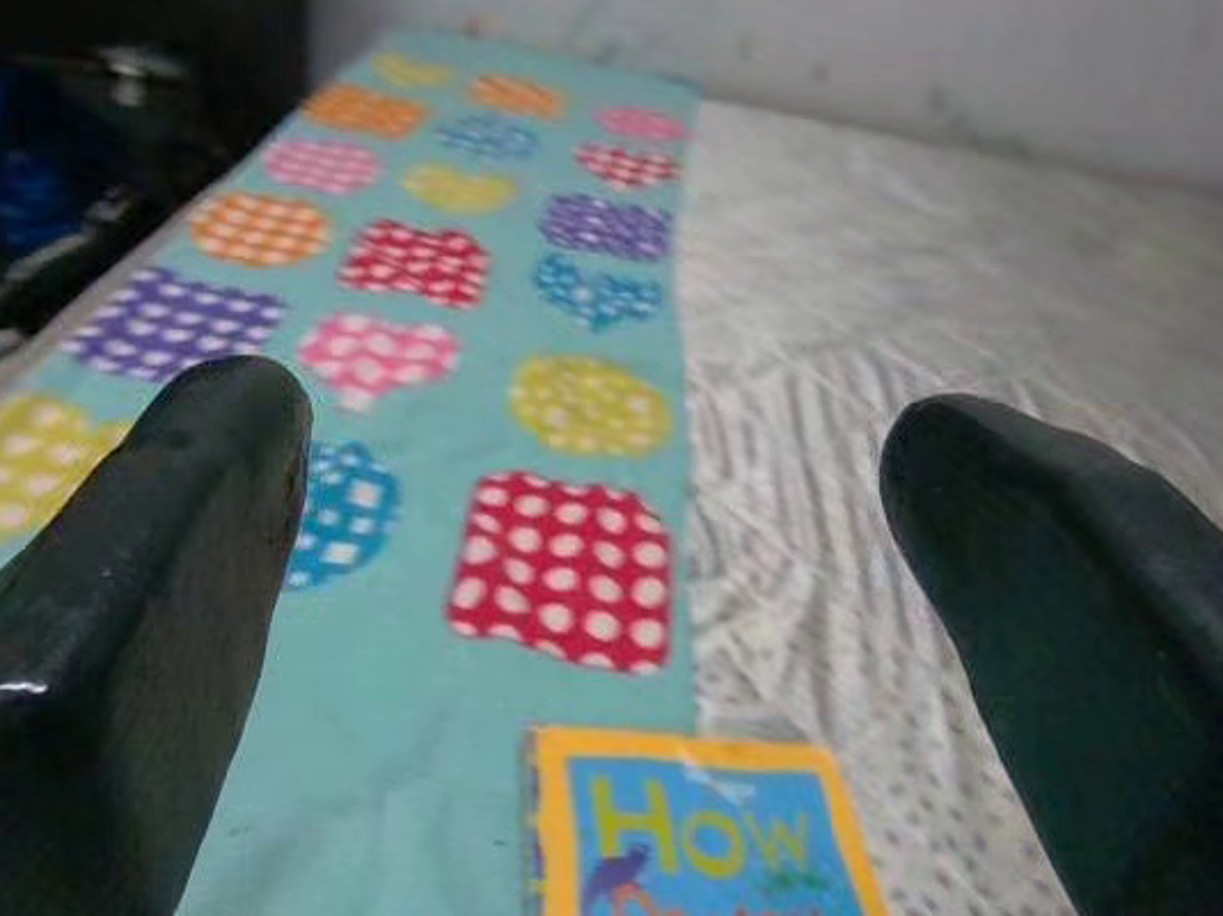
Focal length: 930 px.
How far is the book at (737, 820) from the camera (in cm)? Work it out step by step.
Actual size ≈ 16.7 cm
Endpoints: (530, 820), (855, 820)
Apparent size = 855 - 530 = 325 px
Depth = focal length · actual size / apparent size = 930 · 16.7 / 325 = 47.8 cm
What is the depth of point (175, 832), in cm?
7.1
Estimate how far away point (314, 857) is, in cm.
41.0
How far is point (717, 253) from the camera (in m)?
0.994
